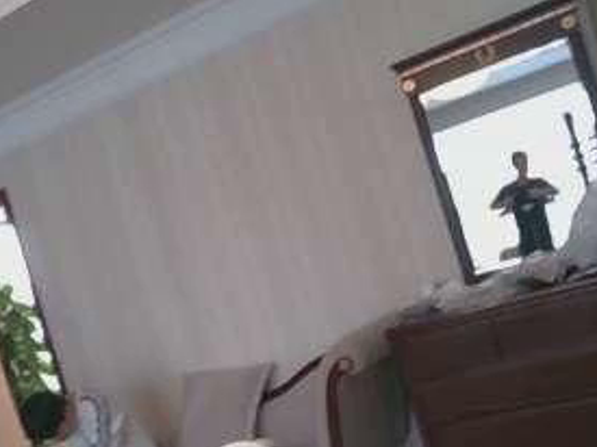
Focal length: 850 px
The distance from the camera to the surface at (207, 254) comes out to 13.6 ft.
The segment joining the surface at (77, 354) and the surface at (207, 254) has a length of 3.5 ft.
Comparing the surface at (77, 354) and the surface at (394, 139), the more distant object is the surface at (77, 354).
The range from the camera to the surface at (224, 196) is 13.4 ft.
Seen from the camera, the surface at (257, 233) lies at a depth of 13.2 ft.
